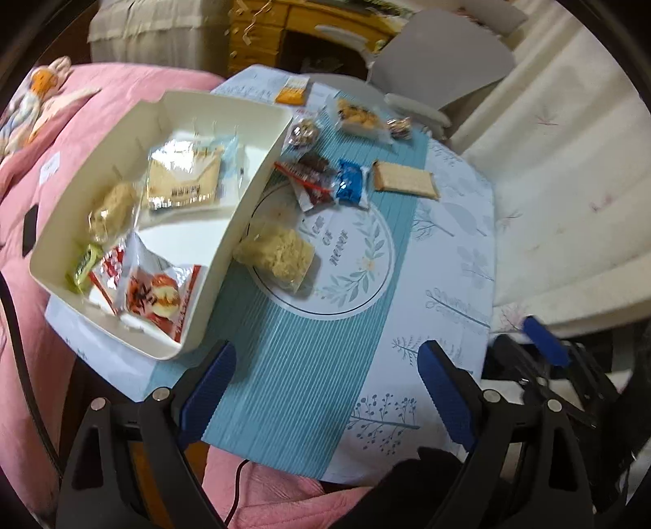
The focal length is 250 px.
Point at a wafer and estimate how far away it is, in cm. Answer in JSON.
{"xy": [404, 179], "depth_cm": 38.4}
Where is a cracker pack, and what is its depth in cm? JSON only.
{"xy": [183, 179], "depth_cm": 26.9}
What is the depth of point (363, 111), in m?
0.38
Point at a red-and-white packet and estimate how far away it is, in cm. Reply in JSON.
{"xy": [159, 293], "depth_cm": 20.3}
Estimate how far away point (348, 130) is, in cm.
38.4
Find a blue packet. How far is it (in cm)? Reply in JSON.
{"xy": [349, 183], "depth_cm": 34.2}
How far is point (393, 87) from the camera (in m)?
0.73
